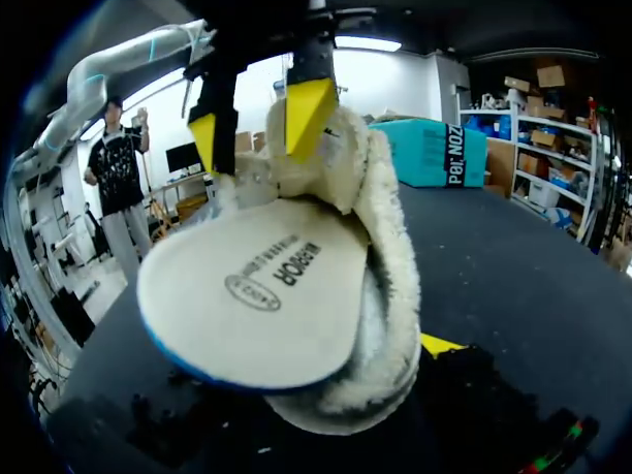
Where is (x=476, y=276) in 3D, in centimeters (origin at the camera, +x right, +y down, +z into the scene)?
(13.4, 3.0, 14.3)

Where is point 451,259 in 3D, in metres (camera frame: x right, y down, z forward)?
(0.123, 0.019, 0.169)

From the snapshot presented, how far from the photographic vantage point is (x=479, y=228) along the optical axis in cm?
22.0

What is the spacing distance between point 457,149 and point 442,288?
39.9cm

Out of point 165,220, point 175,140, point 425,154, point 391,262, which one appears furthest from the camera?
point 175,140

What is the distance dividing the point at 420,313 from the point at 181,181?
2983mm

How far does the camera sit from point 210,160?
0.338ft

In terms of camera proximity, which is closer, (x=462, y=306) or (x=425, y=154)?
(x=462, y=306)

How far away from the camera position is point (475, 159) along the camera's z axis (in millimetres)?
388

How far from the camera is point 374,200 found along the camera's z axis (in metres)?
0.098

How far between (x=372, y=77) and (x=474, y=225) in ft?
12.177

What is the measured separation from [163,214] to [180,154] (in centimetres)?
85.4

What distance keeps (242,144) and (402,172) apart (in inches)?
63.43

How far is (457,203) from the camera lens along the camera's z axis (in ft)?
1.023

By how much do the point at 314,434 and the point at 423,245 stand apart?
189 millimetres

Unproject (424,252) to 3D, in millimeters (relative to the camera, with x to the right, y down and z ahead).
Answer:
(102, 13, 185)

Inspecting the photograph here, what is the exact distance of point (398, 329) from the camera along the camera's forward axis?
6.1 centimetres

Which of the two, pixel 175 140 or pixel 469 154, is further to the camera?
pixel 175 140

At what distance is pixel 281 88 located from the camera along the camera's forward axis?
1.408 m

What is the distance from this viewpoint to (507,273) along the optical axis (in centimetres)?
13.7

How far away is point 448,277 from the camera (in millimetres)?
148

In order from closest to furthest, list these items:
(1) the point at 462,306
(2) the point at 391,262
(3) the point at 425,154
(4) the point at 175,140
(2) the point at 391,262 < (1) the point at 462,306 < (3) the point at 425,154 < (4) the point at 175,140

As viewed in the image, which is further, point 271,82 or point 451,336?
point 271,82
